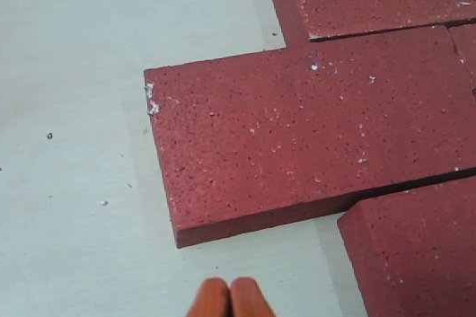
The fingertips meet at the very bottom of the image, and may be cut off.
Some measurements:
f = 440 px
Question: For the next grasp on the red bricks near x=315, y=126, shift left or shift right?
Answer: right

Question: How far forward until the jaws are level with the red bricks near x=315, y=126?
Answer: 200 millimetres

